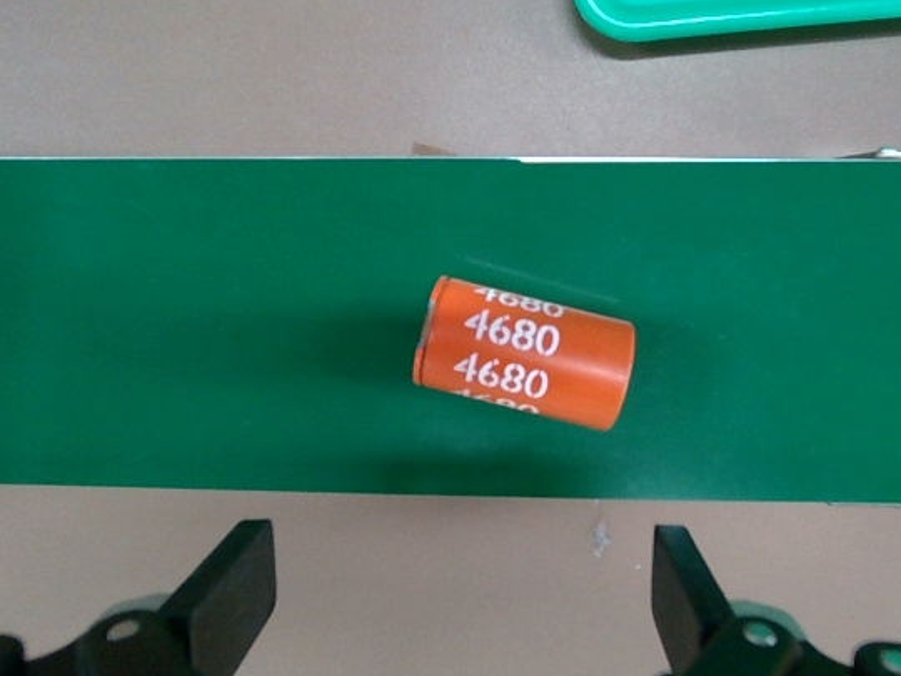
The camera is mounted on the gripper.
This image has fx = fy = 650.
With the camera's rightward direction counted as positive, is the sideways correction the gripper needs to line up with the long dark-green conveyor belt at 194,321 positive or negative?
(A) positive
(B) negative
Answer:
B
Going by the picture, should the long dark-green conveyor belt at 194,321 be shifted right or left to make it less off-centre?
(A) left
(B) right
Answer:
B
